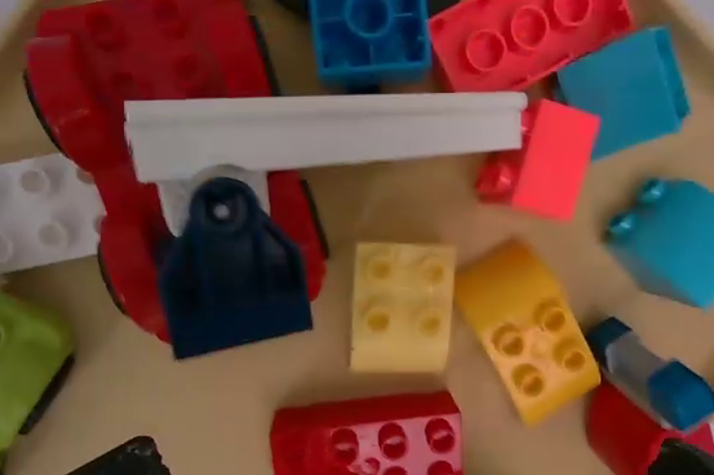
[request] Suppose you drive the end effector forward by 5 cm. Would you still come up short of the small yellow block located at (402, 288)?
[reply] yes
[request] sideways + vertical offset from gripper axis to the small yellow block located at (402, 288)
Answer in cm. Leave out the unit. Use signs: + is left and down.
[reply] (0.1, -0.1)
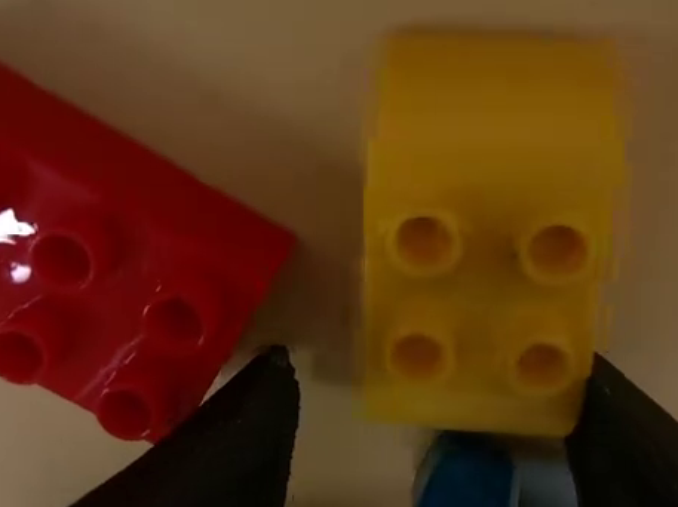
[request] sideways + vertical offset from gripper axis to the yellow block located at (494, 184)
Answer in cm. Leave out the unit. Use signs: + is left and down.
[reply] (-0.8, -3.9)
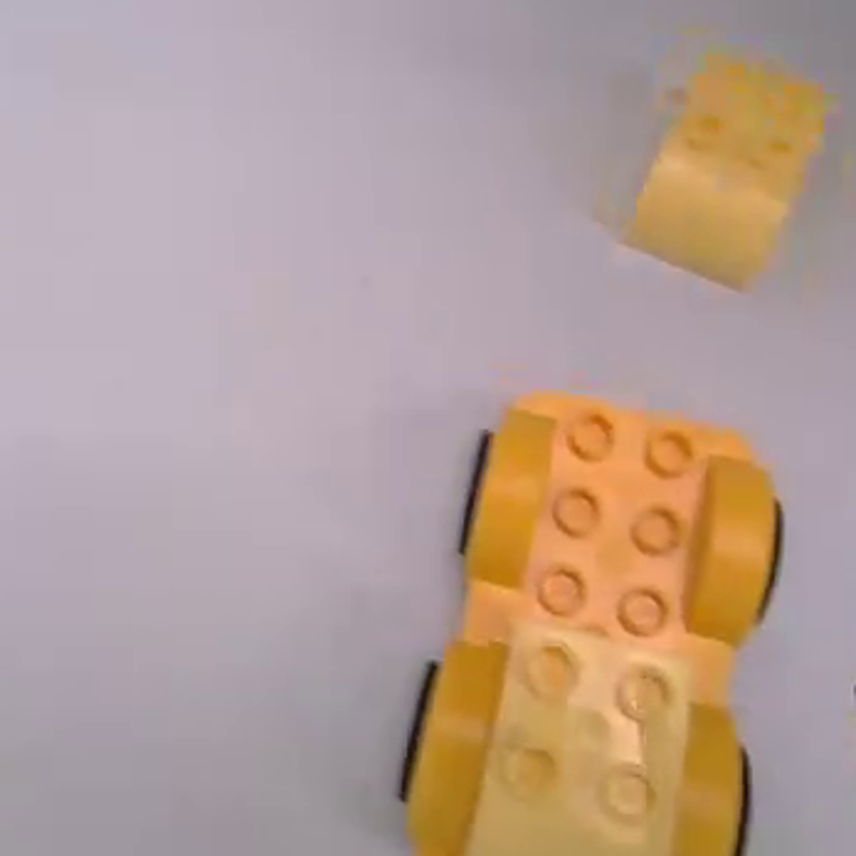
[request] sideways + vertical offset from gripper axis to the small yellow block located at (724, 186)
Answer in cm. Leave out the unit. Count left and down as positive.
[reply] (-7.3, -0.6)
